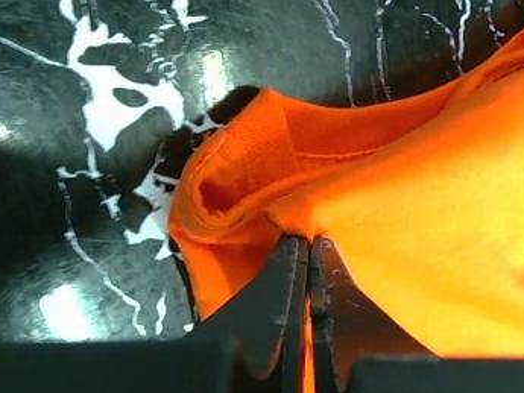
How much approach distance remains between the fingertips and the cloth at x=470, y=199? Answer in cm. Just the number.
3
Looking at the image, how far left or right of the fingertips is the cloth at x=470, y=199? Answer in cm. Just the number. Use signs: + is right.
5
